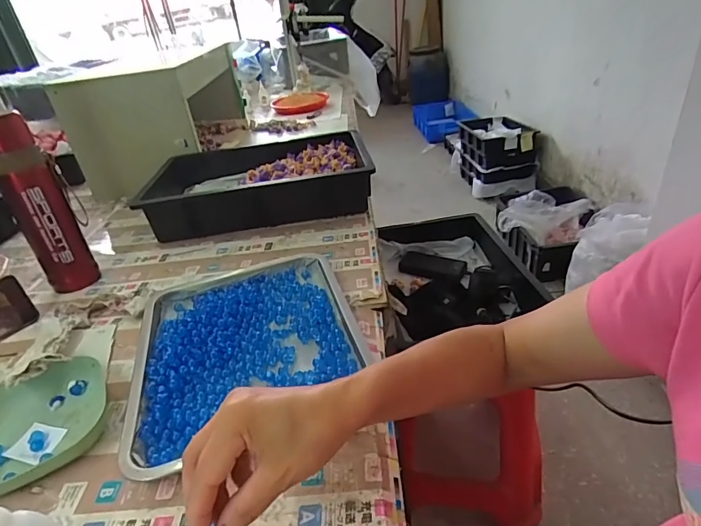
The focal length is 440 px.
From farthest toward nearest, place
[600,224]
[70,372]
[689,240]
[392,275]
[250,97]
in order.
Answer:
[250,97] > [600,224] > [392,275] > [70,372] > [689,240]

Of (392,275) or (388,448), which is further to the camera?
(392,275)

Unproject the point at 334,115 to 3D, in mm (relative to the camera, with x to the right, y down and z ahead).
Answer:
(-55, -505, 1499)

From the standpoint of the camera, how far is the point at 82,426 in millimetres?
466

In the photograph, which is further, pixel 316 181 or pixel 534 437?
pixel 534 437

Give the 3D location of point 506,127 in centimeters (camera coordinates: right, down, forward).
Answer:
(77.3, -67.1, 216.3)

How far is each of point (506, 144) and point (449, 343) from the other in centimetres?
193.9

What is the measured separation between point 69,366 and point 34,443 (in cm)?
8.8

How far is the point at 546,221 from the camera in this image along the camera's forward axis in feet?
5.798

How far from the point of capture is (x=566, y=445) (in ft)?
3.725

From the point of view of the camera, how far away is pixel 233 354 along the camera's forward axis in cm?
52.0

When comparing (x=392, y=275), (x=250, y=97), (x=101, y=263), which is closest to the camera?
(x=101, y=263)

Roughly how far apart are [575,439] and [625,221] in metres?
0.712

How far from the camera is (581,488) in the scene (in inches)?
41.41

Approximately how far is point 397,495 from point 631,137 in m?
1.705

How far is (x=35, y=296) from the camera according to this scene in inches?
27.57

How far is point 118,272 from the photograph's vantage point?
749mm

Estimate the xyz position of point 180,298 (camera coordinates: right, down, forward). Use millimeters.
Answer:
(-243, 51, 624)

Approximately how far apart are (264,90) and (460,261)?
4.109ft

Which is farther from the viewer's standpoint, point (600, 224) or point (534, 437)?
point (600, 224)

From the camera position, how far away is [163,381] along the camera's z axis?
484mm

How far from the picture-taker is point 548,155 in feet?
7.057

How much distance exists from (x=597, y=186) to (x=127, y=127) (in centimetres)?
168.0
